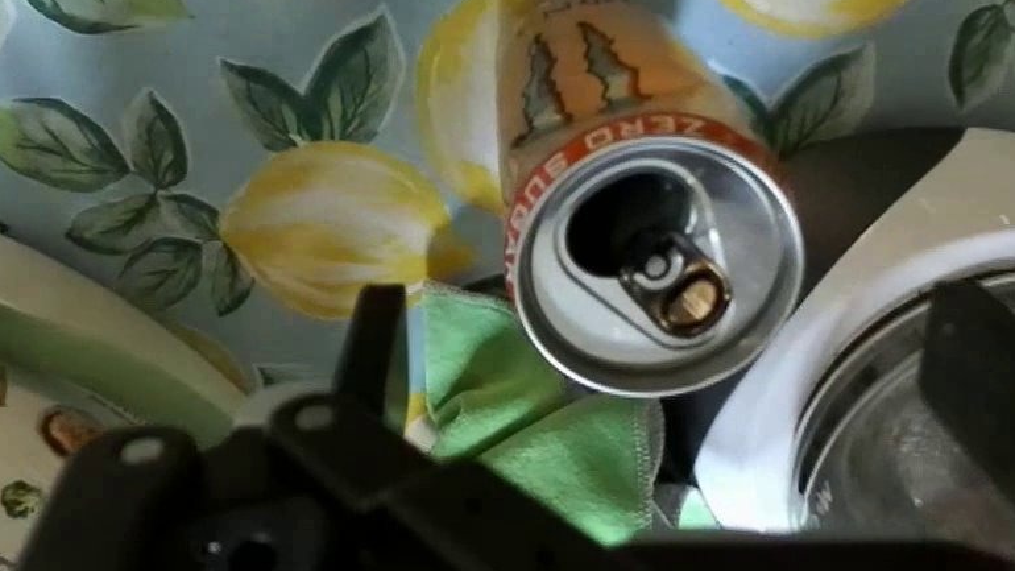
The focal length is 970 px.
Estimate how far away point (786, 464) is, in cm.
31.9
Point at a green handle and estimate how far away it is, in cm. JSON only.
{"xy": [45, 348], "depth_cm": 27.1}
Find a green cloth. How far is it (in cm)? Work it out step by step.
Pixel: (572, 445)
Endpoints: (424, 357), (654, 475)
Apparent span = √((654 − 424)² + (475 − 357)²) = 259 px
True span ≈ 9.2 cm
Depth = focal length × true span / apparent span = 970 × 9.2 / 259 = 34.5 cm
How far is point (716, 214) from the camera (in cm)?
17.6
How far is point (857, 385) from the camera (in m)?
0.300
